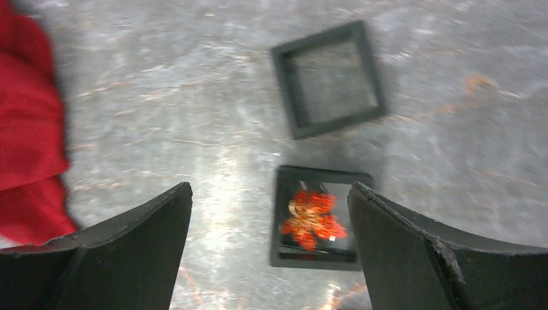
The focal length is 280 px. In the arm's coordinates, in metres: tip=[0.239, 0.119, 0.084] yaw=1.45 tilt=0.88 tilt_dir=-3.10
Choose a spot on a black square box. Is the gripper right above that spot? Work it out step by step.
Black square box: at (313, 184)
Going straight down, the gripper lands at: (285, 177)
Gap right in the picture ≈ 0.021 m
Gap up in the picture ≈ -0.005 m
Picture right, in the arm's axes = (cos(yaw), sin(yaw)) = (cos(1.45), sin(1.45)) = (0.121, 0.993)
Picture up, in the arm's axes = (-sin(yaw), cos(yaw)) = (-0.993, 0.121)
Move = gap right × picture right + gap up × picture up = 0.021 × (0.121, 0.993) + (-0.005) × (-0.993, 0.121) = (0.008, 0.020) m
New position = tip + move = (0.239, 0.119) + (0.008, 0.020) = (0.247, 0.139) m
Length of the move = √(0.008² + 0.020²) = 0.022 m
Lined up (within 0.02 m)? 0.022 ≥ 0.02, so no
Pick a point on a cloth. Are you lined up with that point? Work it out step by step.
Cloth: at (35, 219)
Going straight down, the gripper lands at: (285, 177)
Gap right in the picture ≈ -0.234 m
Gap up in the picture ≈ -0.045 m
Picture right, in the arm's axes = (cos(yaw), sin(yaw)) = (cos(1.45), sin(1.45)) = (0.121, 0.993)
Picture up, in the arm's axes = (-sin(yaw), cos(yaw)) = (-0.993, 0.121)
Move = gap right × picture right + gap up × picture up = -0.234 × (0.121, 0.993) + (-0.045) × (-0.993, 0.121) = (0.016, -0.238) m
New position = tip + move = (0.239, 0.119) + (0.016, -0.238) = (0.255, -0.119) m
Length of the move = √(0.016² + (-0.238)²) = 0.239 m
Lined up (within 0.02 m)? 0.239 ≥ 0.02, so no
